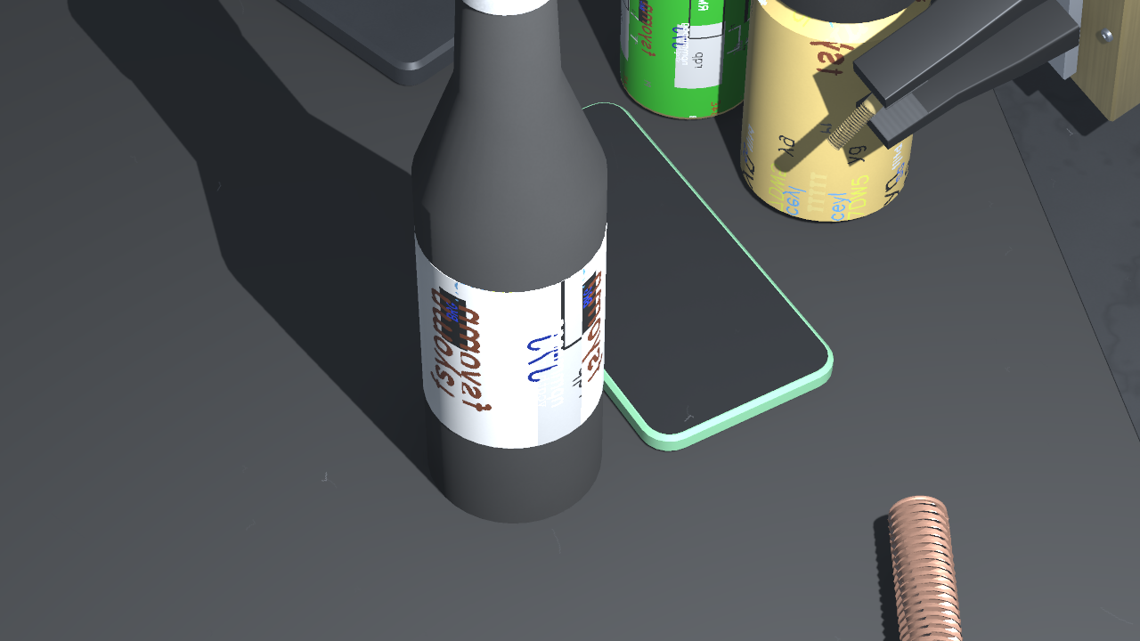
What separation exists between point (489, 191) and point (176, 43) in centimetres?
30.8

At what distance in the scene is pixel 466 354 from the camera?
2.770ft

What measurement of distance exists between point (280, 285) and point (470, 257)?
18.3cm

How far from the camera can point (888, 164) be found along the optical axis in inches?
38.50

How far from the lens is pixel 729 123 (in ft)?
3.389

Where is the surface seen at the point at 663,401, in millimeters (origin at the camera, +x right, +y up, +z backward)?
(32, -28, -928)

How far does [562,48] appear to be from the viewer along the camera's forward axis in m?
1.061

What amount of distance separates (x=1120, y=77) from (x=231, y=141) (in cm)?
33.4

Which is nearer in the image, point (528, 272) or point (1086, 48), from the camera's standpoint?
point (528, 272)

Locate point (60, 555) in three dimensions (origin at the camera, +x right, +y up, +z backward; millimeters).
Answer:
(-170, -78, -894)

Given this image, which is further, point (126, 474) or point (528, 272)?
point (126, 474)

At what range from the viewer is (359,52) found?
105.3cm

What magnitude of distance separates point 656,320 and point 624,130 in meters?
0.098

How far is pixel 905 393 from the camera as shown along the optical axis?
94.2cm

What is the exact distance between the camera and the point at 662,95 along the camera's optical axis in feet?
3.355

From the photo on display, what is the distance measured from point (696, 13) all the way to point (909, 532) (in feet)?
0.744

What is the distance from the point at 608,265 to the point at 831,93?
103 millimetres

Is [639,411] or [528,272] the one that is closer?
[528,272]

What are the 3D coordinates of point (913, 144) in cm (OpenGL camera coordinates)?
(13.1, 6.7, -102.6)

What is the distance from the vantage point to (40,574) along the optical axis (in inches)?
34.98

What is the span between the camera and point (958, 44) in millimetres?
876
